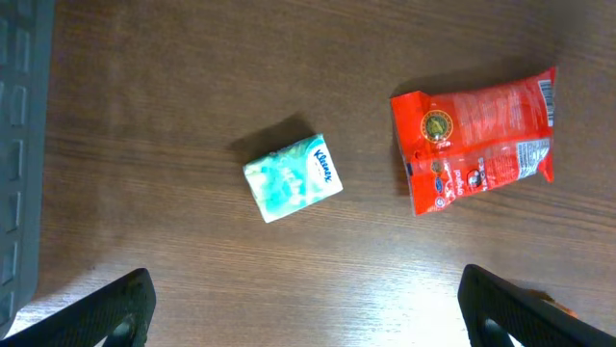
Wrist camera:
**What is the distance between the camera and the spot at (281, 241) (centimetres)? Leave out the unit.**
29.8

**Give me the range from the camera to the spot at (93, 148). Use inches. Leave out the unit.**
10.5

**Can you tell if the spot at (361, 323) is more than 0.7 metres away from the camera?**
no

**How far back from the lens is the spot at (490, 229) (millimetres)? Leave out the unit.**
329

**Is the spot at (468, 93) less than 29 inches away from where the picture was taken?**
yes

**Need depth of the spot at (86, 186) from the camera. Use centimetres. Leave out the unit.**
26.8

